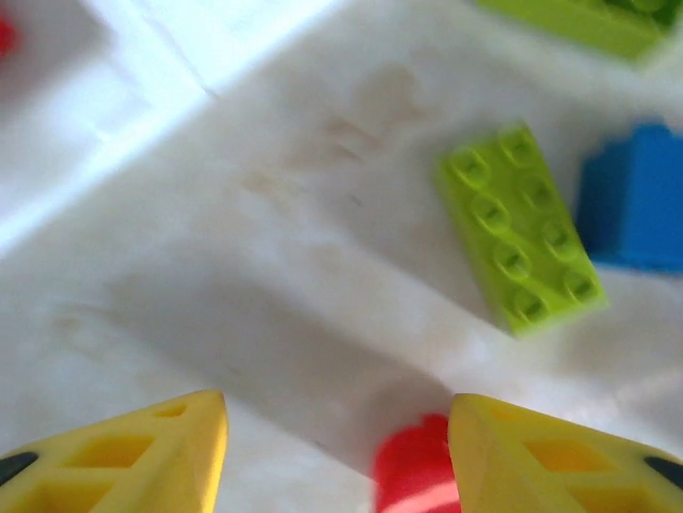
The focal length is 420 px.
Judging by depth only, is the spot at pixel (x=201, y=414) nearer to the viewer than the spot at pixel (x=418, y=404)? Return a boolean. True
How far into the scene is the spot at pixel (x=228, y=475), counting from the camera? I need it in cm. 15.9
Order the spot at pixel (x=503, y=455) and the spot at pixel (x=292, y=436) by distance to the camera: which is closest? spot at pixel (x=503, y=455)
Compute the depth of the spot at pixel (x=331, y=407) in camera coordinates. I need it in cm. 15.6
Estimate the camera's range to the spot at pixel (x=184, y=442). I need it in cm. 7.0
What is the distance between the spot at pixel (x=184, y=442) and the spot at pixel (x=292, y=436), measured point to point? I need it in cm. 9.5
In three-dimensional space, how far apart are the spot at pixel (x=331, y=407) and the spot at pixel (x=418, y=404)? I need it in cm. 3.2
